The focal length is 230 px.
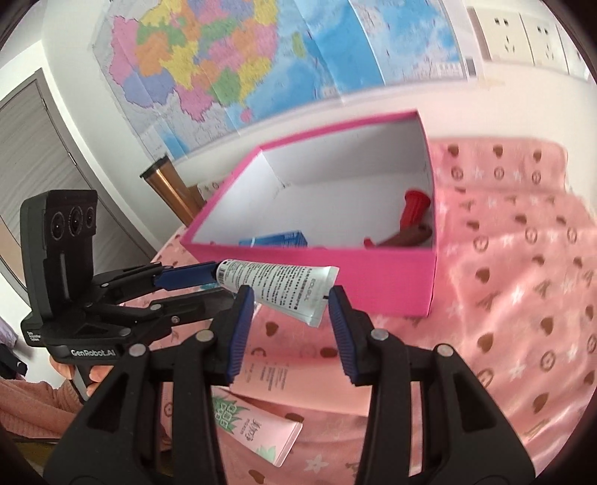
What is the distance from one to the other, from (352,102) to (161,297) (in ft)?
1.651

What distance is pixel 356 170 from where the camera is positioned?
36.9cm

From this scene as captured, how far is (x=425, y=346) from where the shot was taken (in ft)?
0.526

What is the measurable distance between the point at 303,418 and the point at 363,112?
0.414m

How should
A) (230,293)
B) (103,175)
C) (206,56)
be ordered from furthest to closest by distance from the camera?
(103,175), (206,56), (230,293)

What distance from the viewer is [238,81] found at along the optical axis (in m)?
0.363

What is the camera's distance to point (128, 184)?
996 mm

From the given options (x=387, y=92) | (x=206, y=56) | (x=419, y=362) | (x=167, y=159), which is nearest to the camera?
(x=419, y=362)

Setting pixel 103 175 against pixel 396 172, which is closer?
pixel 396 172

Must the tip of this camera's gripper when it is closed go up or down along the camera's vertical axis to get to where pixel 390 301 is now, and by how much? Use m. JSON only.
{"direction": "down", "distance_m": 0.022}

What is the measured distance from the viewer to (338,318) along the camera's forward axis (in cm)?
9.4

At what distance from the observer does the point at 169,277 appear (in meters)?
0.173

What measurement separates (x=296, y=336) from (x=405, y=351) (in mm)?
188

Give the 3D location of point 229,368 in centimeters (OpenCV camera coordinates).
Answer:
(-2.0, 4.5, 6.5)

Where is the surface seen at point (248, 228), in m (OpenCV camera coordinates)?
(-0.071, -0.009, 0.395)

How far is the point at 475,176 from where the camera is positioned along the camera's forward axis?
0.852ft

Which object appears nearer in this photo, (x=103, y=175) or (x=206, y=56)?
(x=206, y=56)

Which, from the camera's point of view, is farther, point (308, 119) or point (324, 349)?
point (308, 119)

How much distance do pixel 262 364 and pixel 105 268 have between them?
1.491 meters

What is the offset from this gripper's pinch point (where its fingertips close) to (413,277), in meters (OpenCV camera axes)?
(0.086, -0.006, 0.013)

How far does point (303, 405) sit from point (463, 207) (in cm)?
30.1

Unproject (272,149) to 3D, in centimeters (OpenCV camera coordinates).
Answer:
(-3.2, -15.7, 40.7)

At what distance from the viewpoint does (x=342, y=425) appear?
143mm

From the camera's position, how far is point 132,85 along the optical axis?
464mm

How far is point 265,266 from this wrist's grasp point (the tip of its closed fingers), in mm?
28

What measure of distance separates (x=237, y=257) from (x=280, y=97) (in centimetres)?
30.3

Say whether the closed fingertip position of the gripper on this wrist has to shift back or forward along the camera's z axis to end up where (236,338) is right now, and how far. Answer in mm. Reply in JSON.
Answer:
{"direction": "back", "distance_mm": 51}
